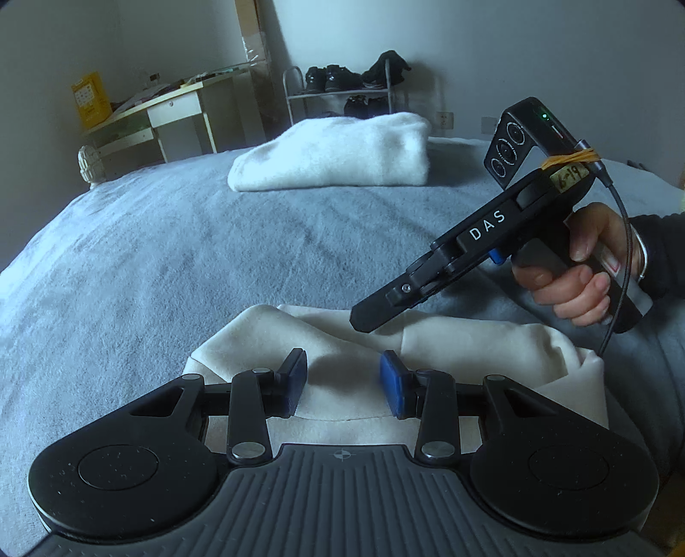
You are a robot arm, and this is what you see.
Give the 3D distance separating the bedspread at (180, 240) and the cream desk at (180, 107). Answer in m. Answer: 1.007
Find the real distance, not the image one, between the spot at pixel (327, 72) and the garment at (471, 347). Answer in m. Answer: 1.304
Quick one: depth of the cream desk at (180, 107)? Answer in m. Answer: 1.019
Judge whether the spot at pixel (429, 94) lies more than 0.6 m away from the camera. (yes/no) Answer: yes
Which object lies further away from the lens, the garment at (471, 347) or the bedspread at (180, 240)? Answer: bedspread
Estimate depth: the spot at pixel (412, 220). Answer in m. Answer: 0.344
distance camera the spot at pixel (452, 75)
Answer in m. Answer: 1.181
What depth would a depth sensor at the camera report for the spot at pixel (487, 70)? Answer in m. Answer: 1.129
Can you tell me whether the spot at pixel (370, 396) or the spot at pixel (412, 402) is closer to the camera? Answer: spot at pixel (412, 402)
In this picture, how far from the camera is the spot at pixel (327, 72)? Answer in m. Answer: 1.108
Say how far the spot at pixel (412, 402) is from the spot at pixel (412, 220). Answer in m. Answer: 0.270
